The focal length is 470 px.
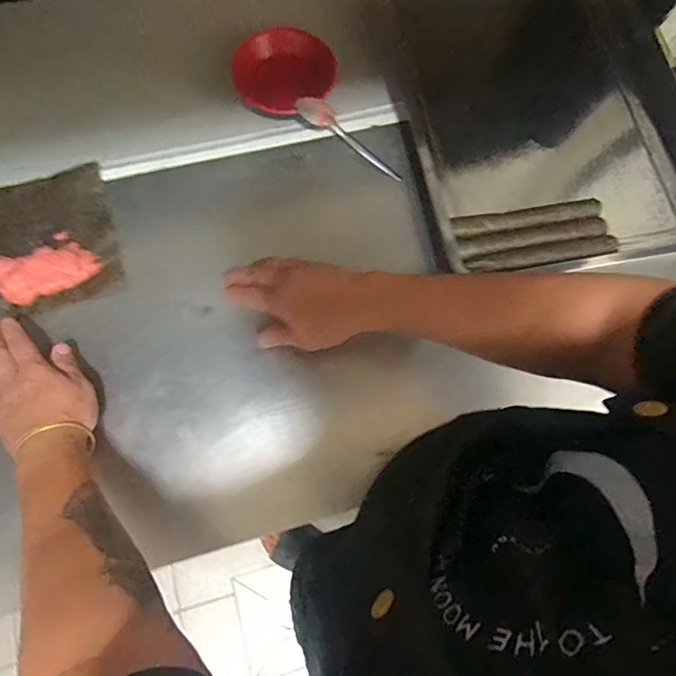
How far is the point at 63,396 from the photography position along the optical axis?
0.48m

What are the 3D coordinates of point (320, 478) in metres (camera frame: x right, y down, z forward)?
(-0.020, 0.162, 0.543)

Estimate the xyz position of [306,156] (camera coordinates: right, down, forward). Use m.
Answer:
(-0.041, -0.242, 0.629)

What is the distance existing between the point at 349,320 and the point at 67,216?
40.1cm

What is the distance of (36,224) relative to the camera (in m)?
0.60

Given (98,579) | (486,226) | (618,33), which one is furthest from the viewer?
(618,33)

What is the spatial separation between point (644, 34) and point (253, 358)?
0.69 metres

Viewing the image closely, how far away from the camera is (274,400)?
21.86 inches

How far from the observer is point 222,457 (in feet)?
1.78

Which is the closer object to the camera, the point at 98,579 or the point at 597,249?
the point at 98,579

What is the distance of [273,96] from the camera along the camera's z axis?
0.65m

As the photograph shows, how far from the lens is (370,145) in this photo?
654 millimetres

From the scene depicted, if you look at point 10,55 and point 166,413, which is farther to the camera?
point 10,55

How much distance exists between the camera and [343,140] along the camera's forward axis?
62.5 centimetres

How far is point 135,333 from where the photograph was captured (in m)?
0.57

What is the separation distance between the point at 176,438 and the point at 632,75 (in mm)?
802

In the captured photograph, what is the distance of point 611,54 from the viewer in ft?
2.29

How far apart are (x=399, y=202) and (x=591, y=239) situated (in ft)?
0.81

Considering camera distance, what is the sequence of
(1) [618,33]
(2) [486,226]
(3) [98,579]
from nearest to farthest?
(3) [98,579]
(2) [486,226]
(1) [618,33]

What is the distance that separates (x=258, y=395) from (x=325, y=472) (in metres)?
0.12

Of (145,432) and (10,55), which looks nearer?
(145,432)

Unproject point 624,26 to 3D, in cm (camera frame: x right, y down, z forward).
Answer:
(40.5, -44.0, 66.9)

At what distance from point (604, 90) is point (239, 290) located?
652 mm
